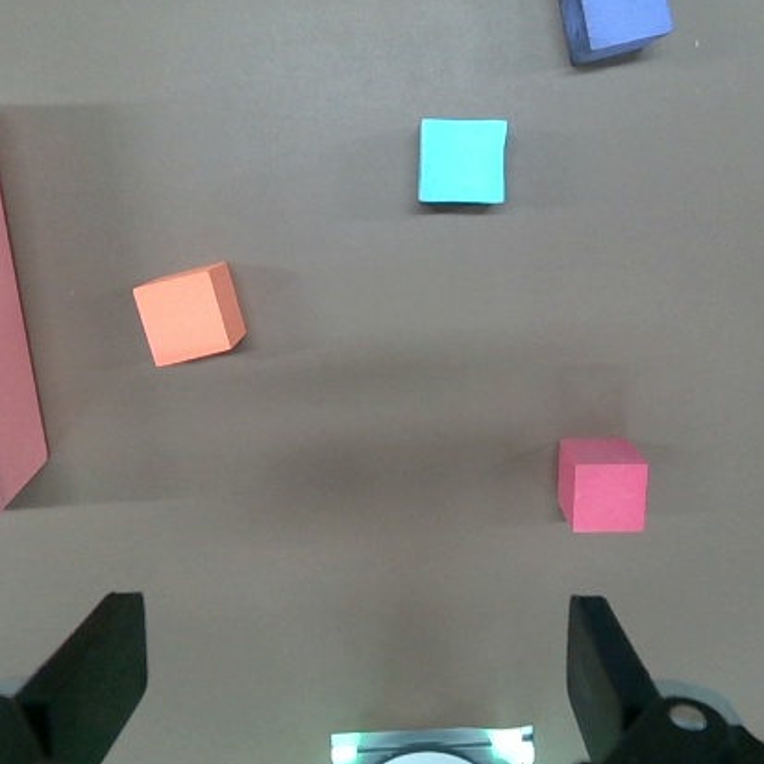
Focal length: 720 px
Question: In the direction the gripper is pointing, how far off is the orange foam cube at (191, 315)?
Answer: 15.0 inches

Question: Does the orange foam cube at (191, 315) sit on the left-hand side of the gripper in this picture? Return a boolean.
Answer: True

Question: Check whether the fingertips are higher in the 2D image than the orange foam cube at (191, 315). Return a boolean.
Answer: False

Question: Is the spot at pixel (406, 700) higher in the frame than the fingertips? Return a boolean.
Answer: False

